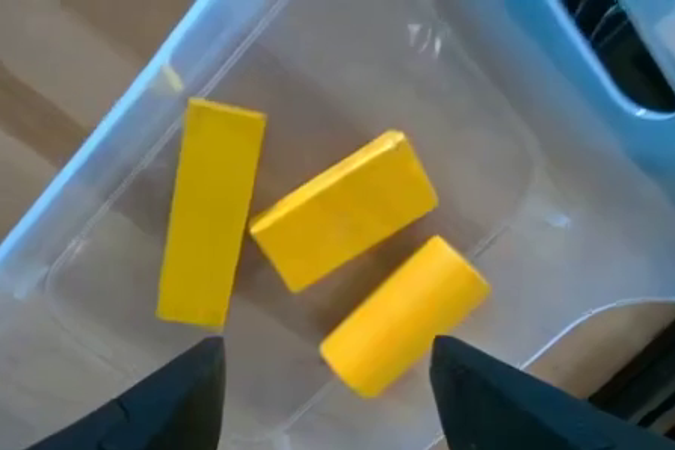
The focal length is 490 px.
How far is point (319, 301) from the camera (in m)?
0.200
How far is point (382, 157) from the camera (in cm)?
16.1
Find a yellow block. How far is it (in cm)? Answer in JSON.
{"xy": [222, 127], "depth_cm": 15.4}
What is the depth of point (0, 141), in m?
0.166
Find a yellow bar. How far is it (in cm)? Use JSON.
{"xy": [434, 292], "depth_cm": 17.5}
